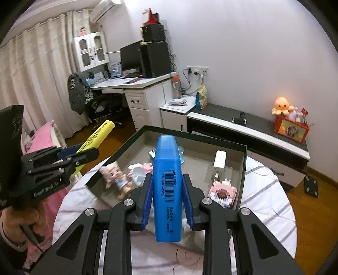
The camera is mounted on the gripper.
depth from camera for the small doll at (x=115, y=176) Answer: 0.254 m
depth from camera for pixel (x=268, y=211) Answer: 0.177 m
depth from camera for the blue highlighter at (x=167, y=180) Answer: 0.102 m
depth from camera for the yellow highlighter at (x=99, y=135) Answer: 0.177 m
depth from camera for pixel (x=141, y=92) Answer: 1.097 m
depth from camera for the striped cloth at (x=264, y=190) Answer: 0.214 m
